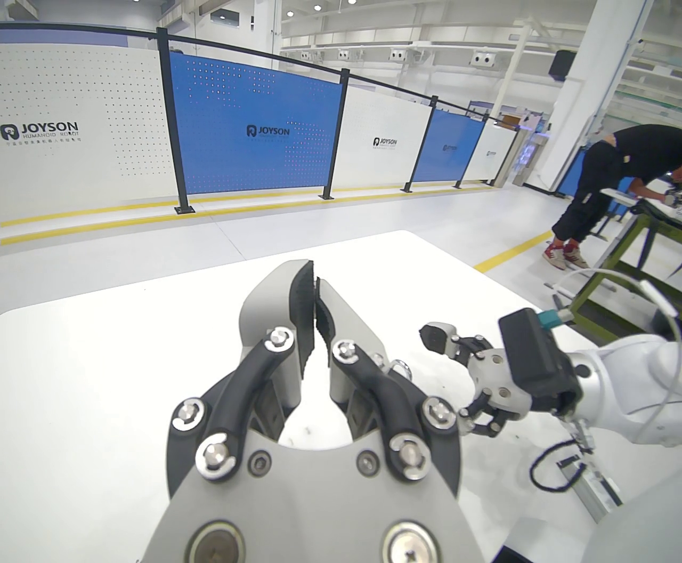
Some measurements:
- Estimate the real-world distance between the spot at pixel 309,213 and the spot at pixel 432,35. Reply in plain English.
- ~6.11 m
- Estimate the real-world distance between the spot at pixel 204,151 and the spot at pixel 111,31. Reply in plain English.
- ~0.81 m
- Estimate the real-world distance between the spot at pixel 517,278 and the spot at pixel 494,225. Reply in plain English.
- ~1.15 m
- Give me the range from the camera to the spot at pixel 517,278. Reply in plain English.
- Looks like 2.16 m.
